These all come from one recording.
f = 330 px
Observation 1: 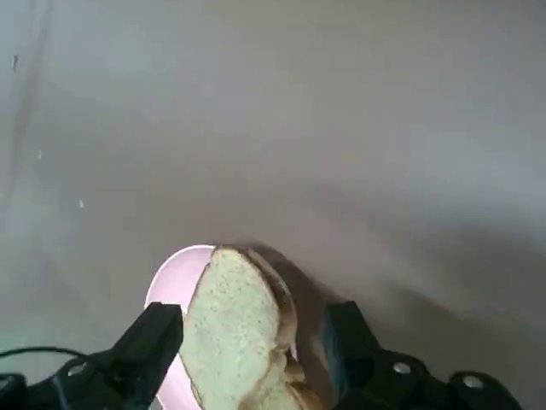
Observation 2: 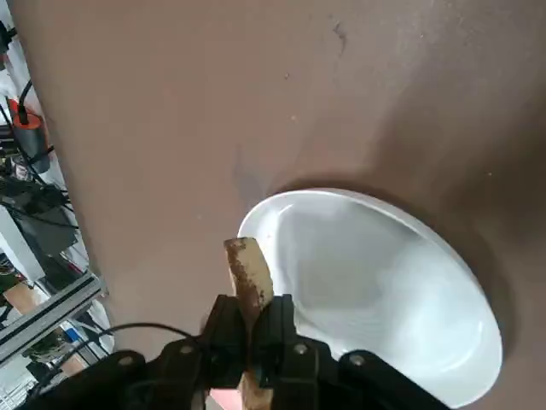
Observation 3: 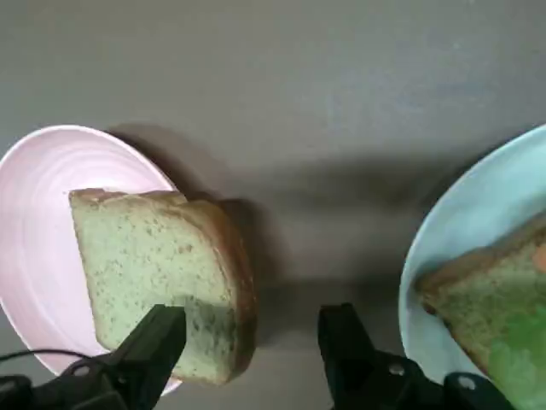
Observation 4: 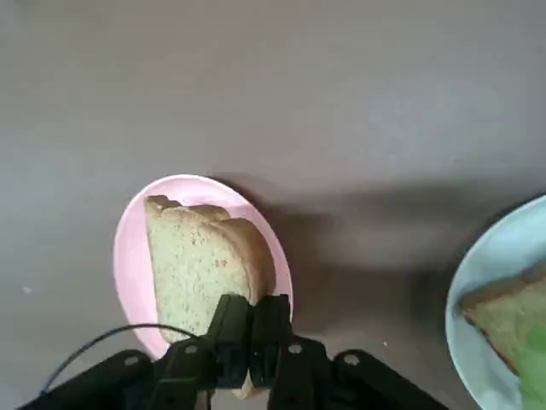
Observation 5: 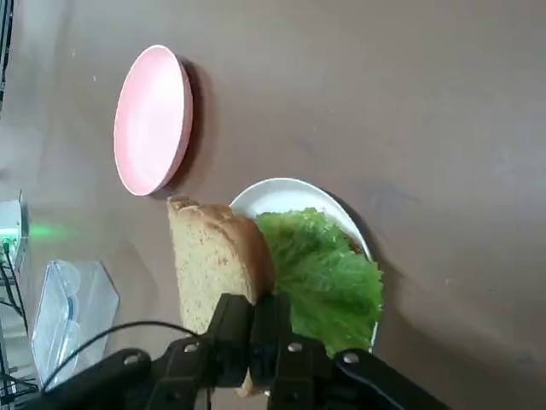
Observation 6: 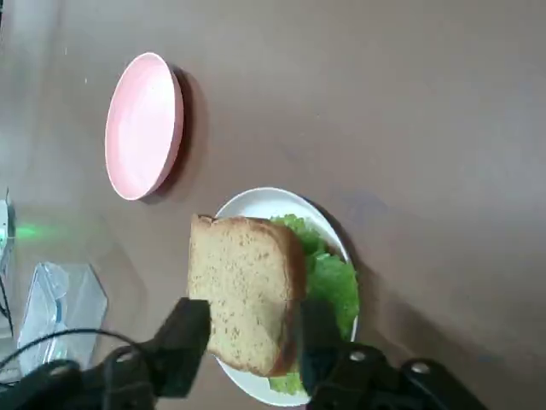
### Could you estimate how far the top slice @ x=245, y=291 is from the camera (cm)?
About 23.1 cm

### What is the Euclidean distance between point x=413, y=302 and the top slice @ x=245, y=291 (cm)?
About 11.5 cm

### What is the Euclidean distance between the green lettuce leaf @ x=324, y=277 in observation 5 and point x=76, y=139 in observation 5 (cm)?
About 72.0 cm

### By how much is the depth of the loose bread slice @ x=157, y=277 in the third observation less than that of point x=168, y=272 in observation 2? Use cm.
25.1 cm

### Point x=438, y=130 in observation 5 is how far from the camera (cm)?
About 21.3 cm

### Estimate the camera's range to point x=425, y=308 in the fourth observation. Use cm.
About 24.6 cm

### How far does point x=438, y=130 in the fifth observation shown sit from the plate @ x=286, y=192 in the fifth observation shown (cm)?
About 12.6 cm

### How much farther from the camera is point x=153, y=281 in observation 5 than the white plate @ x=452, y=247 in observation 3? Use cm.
29.7 cm

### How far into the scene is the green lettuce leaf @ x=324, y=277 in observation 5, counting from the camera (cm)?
About 22.2 cm

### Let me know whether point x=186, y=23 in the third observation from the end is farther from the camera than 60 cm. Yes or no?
No

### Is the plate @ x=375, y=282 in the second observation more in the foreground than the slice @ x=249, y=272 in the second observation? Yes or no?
No

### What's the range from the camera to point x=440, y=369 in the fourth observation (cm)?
About 24.7 cm

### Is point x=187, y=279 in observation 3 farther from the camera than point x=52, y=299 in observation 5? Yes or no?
No

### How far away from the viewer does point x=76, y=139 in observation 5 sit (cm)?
About 72.6 cm

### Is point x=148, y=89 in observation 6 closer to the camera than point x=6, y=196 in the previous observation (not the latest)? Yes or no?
Yes

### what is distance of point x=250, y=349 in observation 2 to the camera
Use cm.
About 11.7 cm

